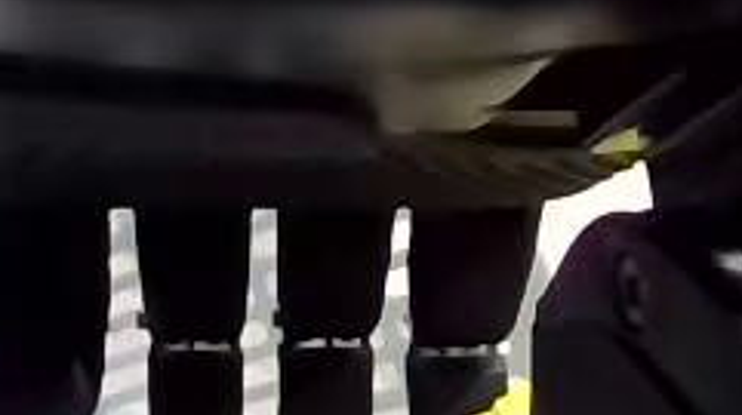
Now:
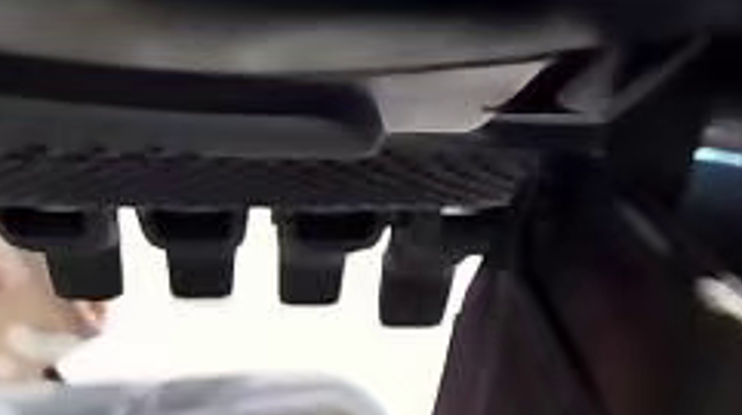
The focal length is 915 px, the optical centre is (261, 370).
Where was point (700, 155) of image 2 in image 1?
moved
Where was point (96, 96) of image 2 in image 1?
on the gripper
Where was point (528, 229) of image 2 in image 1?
on the gripper
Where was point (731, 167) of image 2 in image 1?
moved
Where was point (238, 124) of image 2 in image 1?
on the gripper
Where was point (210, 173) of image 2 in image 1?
on the gripper
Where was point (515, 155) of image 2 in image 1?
on the gripper
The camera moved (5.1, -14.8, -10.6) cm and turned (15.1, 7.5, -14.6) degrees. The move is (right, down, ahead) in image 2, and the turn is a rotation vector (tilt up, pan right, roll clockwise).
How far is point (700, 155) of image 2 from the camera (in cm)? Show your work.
Same point in image 1: it moved, so can't triangulate
Estimated depth ≈ 5.3 cm
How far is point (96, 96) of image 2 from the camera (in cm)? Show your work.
Same point in image 1: it moves with the camera, so can't triangulate
Estimated depth ≈ 6.0 cm
